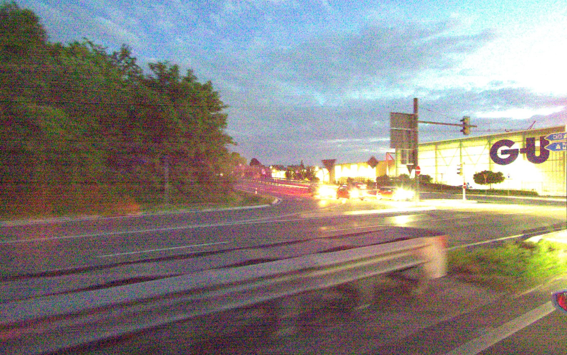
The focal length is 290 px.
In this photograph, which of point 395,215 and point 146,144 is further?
point 146,144

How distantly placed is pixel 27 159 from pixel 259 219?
40.3 ft

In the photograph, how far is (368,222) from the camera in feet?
38.0

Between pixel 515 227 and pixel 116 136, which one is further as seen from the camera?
pixel 116 136

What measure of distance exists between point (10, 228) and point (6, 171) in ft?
21.5

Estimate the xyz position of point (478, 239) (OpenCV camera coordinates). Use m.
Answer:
(5.03, 1.50, 7.59)

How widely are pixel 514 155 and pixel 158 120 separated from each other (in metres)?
65.3

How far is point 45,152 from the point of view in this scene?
15.3m

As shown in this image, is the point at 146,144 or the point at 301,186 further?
the point at 301,186

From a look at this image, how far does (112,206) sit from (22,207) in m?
4.12

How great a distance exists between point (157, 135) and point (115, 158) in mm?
3706

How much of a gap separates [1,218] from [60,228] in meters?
6.65

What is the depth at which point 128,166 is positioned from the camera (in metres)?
23.0

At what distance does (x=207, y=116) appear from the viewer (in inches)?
996

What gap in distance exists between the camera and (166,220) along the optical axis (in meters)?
12.8

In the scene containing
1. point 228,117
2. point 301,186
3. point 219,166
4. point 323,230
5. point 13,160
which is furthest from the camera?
point 301,186

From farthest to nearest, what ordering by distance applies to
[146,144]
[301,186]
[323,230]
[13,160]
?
[301,186], [146,144], [13,160], [323,230]

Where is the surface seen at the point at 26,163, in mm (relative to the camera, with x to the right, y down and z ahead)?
(-13118, -784, 14723)

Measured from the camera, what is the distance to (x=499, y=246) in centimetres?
591

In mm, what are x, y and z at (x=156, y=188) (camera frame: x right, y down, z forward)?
(-9397, 600, 21083)

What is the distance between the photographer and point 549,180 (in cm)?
5314

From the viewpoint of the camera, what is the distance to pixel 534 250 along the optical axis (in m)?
5.81

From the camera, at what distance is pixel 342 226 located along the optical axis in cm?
1040
